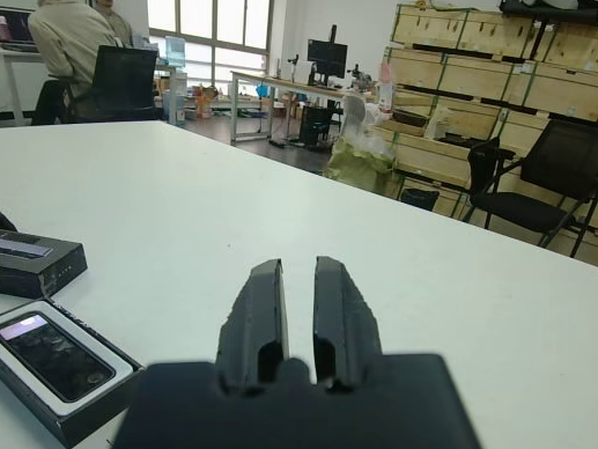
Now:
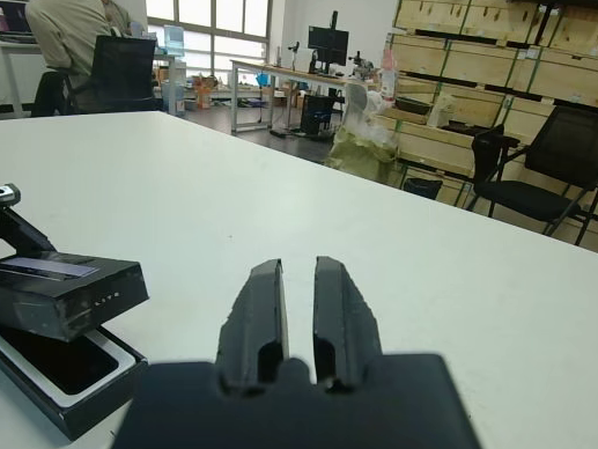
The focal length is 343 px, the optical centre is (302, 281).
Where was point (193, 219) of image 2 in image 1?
[192, 228]
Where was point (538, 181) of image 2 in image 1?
[533, 192]
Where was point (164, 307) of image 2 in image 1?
[163, 315]
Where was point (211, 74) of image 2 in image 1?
[211, 85]
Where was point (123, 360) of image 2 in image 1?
[120, 368]
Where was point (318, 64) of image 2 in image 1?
[317, 76]
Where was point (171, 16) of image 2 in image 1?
[173, 28]
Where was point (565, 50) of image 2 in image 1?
[559, 65]
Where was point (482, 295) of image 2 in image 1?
[478, 306]
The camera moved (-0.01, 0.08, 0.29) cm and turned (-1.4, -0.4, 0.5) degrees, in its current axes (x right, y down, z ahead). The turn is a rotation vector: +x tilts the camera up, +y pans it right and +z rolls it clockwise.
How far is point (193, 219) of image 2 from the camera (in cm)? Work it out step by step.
Match in image 1: (192, 228)
Lens distortion: small
With the camera's turn undone = (192, 228) rotated by (1.4, 0.4, -0.5) degrees = (194, 220)
Parallax in x = 194 - 193 = 1 px, too small to triangulate
Estimated depth ≈ 41.9 cm
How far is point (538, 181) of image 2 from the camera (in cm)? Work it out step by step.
Match in image 1: (533, 192)
Lens distortion: small
With the camera's turn undone = (533, 192) rotated by (1.4, 0.4, -0.5) degrees = (537, 180)
Parallax in x = 537 - 538 = -1 px, too small to triangulate
Estimated depth ≈ 234.7 cm
